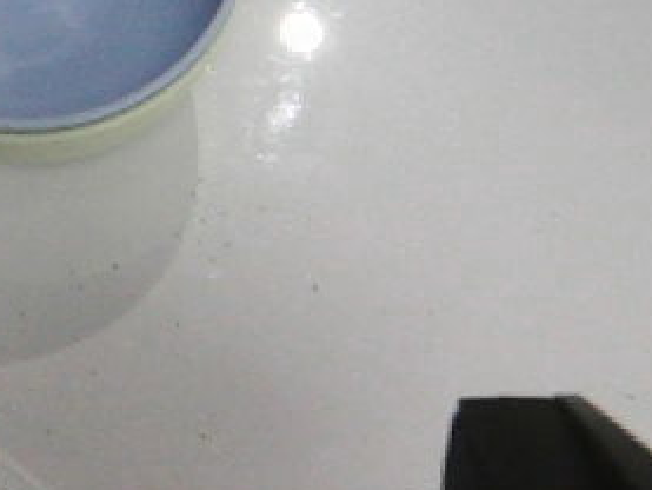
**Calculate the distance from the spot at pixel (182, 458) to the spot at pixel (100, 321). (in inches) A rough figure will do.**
about 2 in

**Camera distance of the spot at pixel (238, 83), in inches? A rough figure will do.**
about 16 in

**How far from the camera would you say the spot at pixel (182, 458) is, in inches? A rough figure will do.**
about 14 in

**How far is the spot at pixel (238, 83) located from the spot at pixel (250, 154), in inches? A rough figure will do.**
about 1 in

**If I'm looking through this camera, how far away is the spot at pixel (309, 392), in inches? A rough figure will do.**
about 14 in

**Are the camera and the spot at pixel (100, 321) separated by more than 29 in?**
no

